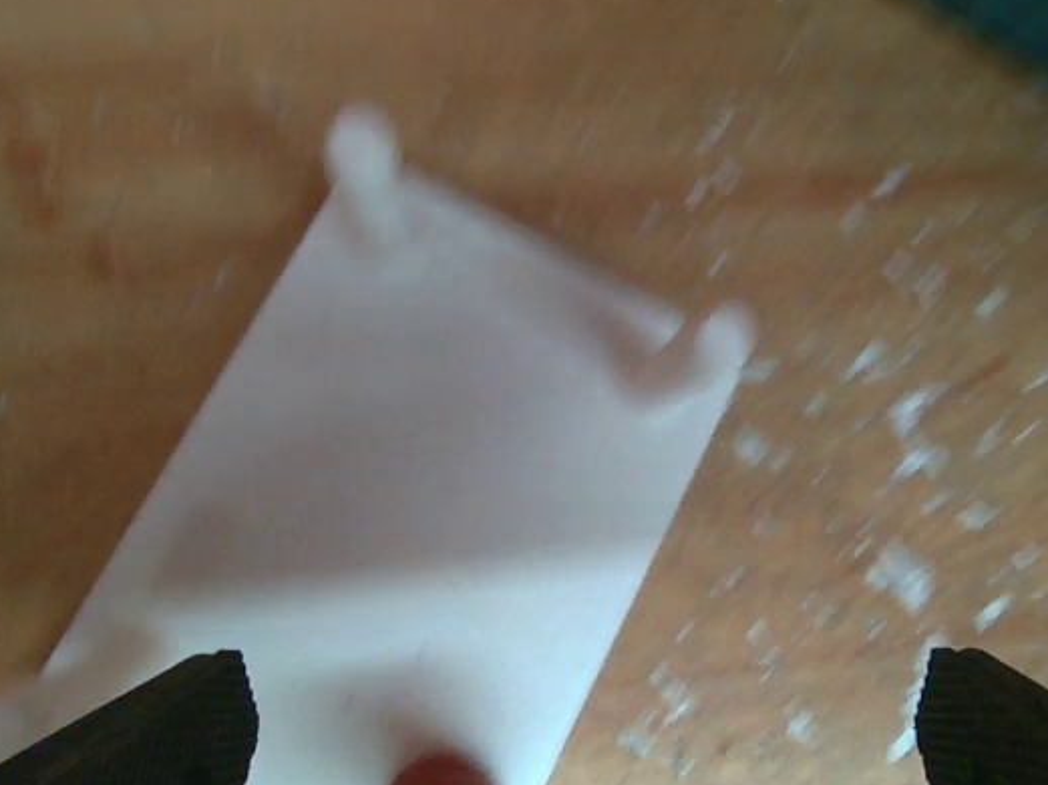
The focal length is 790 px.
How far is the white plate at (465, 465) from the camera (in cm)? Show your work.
Physical size: about 12.1 cm
Opposite edges: (181, 439), (599, 667)
Size in pixels = sqrt((599 - 181)^2 + (667 - 439)^2) = 476 px
Depth = focal length * physical size / size in pixels = 790 * 12.1 / 476 = 20.1 cm
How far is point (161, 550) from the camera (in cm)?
19.1
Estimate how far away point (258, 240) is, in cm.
21.8
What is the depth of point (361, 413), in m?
0.20
